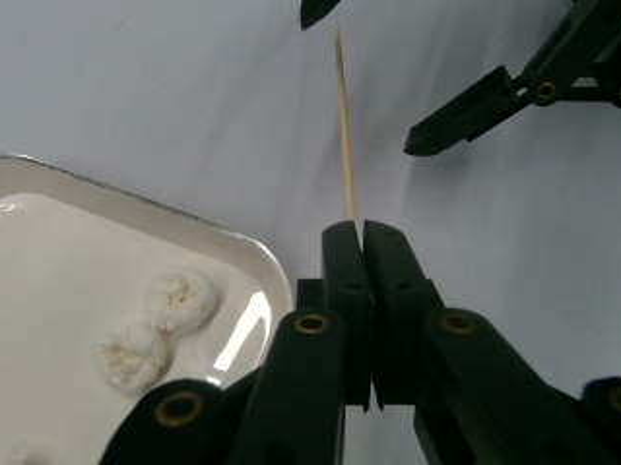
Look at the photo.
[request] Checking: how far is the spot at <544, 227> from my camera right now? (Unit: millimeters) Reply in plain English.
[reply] Looking through the camera, the spot at <544, 227> is about 168 mm away.
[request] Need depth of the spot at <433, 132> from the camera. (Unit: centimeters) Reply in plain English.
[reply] In camera coordinates, the spot at <433, 132> has a depth of 14.5 cm.
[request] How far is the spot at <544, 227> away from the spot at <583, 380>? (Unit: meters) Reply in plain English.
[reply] From the spot at <544, 227> to the spot at <583, 380> it is 0.059 m.
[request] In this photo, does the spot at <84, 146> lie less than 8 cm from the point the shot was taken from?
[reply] no
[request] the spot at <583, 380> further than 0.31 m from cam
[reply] no
